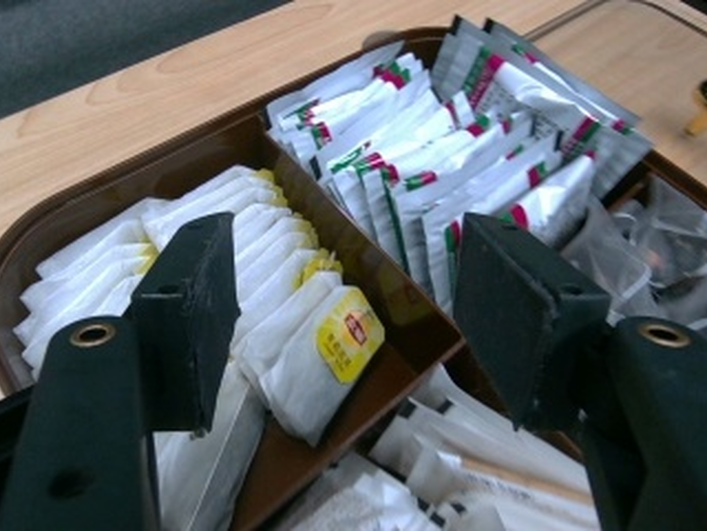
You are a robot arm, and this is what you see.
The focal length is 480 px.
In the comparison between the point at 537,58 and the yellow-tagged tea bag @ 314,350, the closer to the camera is the yellow-tagged tea bag @ 314,350.
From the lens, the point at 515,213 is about 17.9 cm away.
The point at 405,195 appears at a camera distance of 18.3 cm.
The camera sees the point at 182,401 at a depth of 7.9 cm.
